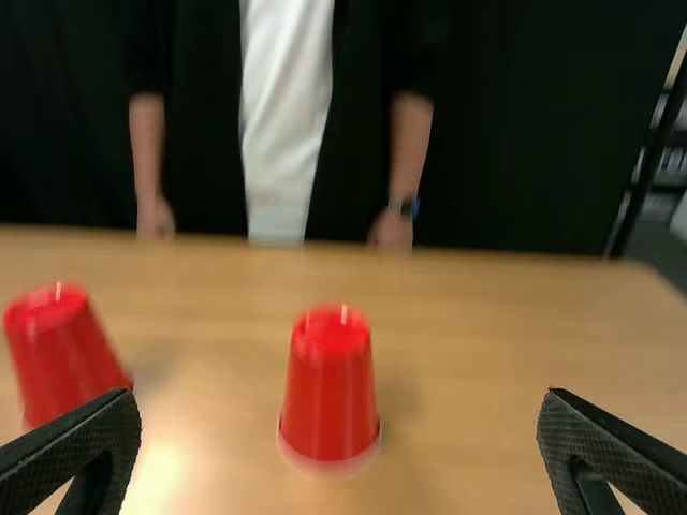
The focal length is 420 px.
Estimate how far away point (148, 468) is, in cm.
34.6
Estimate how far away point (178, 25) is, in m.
0.606
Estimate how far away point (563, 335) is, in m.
0.524
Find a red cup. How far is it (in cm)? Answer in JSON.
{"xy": [330, 418], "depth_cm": 32.6}
